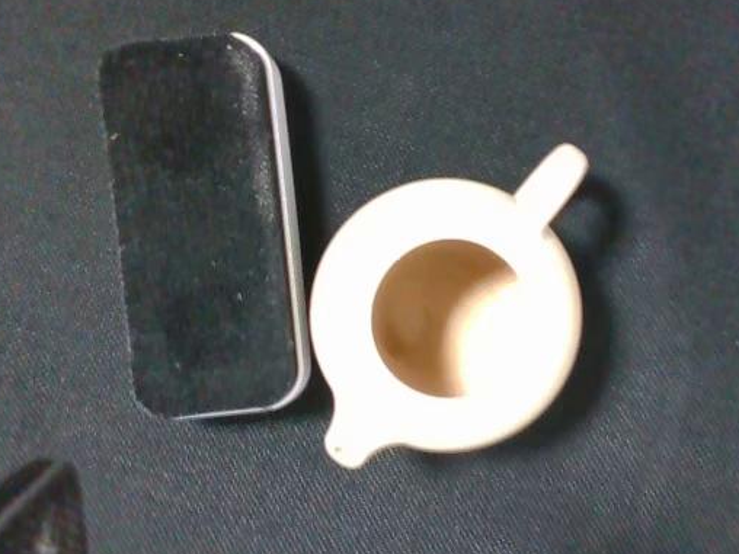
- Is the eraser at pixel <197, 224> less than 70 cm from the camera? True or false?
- True
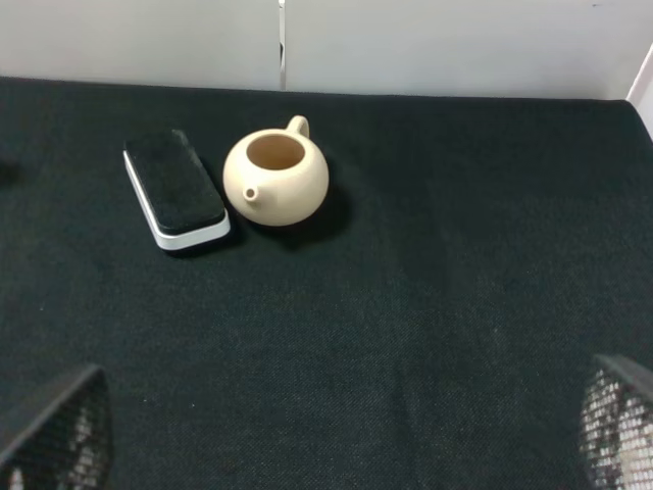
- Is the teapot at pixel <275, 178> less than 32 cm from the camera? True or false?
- False
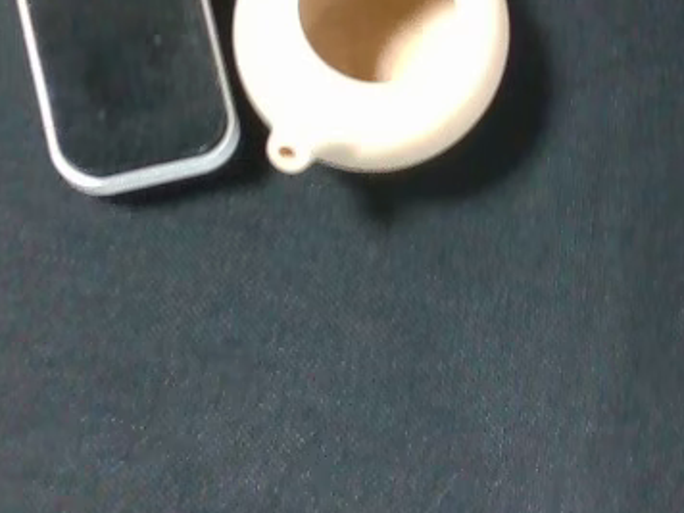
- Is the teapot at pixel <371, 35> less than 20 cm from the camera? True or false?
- False
